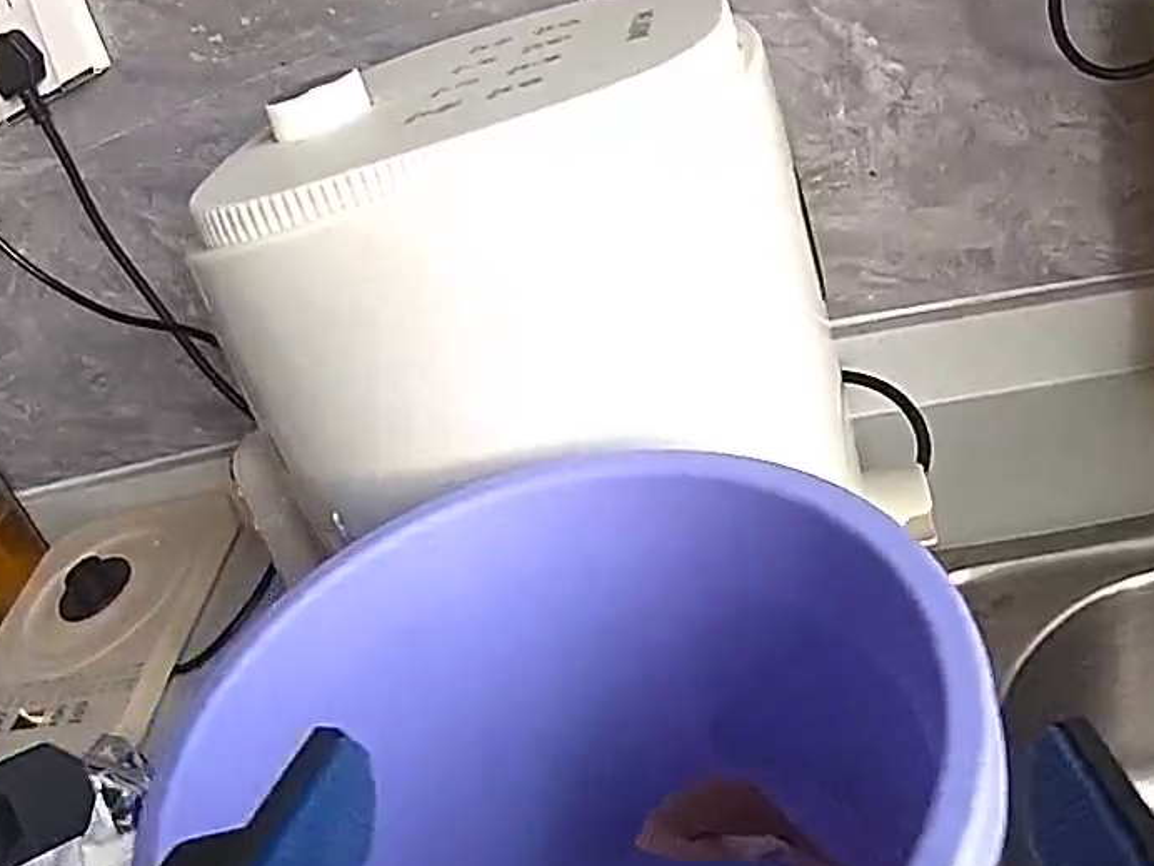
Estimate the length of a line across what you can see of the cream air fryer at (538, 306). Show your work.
True span ≈ 18.4 cm
Edge pixels: (237, 370), (808, 250)
Span in pixels = √((808 - 237)² + (370 - 250)²) = 583 px
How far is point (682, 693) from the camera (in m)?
0.306
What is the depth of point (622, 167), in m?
0.261
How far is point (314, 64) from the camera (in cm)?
46.1
